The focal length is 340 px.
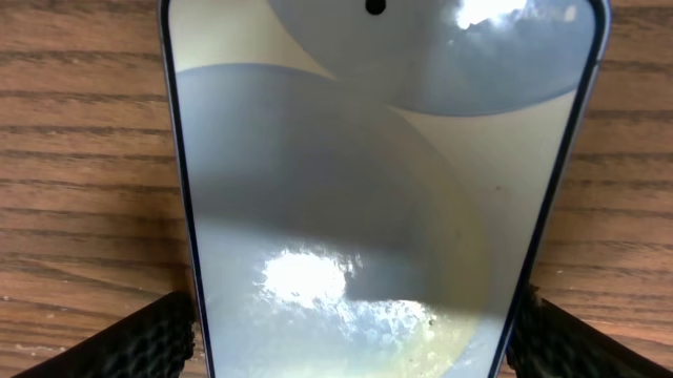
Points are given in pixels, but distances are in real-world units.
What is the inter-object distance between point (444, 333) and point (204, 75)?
0.280 ft

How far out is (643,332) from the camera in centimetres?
10.0

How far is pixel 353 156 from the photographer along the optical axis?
7.2cm

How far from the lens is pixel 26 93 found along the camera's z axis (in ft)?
0.235

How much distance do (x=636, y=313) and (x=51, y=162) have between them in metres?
0.159

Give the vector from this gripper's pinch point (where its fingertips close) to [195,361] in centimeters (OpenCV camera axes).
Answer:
(-4.3, 2.0, 1.0)

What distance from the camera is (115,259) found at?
89 millimetres

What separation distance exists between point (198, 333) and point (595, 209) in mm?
112

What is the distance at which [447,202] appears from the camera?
0.250 ft

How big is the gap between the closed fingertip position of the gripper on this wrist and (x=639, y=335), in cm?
9.1

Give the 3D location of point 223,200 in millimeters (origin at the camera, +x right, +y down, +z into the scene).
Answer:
(-26, 2, 78)

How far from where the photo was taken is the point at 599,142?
0.249 ft

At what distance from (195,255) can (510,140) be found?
0.078m

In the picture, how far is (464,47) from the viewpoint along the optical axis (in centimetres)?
6.3

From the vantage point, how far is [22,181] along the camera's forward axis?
8.0 centimetres

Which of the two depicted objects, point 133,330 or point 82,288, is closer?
point 133,330

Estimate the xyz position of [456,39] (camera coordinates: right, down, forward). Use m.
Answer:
(0.022, -0.028, 0.062)

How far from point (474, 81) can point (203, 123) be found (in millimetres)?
55

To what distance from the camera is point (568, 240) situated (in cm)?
8.7

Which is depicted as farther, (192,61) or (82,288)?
(82,288)

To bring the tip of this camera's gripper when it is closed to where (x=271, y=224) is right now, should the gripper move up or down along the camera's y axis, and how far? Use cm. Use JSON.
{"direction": "up", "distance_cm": 2.6}

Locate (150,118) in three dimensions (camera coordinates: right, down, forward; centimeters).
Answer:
(-4.0, -1.6, 7.4)

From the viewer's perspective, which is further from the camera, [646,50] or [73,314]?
[73,314]

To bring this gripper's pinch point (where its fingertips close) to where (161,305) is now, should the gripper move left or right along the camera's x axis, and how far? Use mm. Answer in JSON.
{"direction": "left", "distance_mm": 43}

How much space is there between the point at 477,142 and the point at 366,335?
2.26 inches
